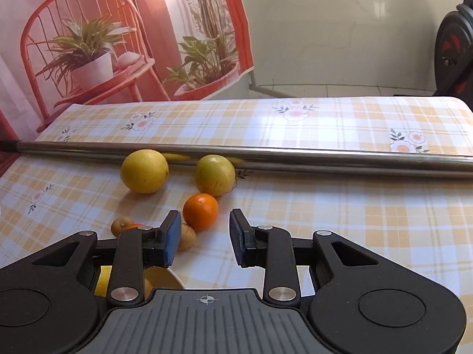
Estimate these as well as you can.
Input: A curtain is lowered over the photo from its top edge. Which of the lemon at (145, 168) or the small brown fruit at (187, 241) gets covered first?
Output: the lemon
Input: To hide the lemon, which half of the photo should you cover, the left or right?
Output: left
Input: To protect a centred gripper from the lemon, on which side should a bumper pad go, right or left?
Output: left
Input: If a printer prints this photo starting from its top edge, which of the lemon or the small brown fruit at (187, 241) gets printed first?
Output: the lemon
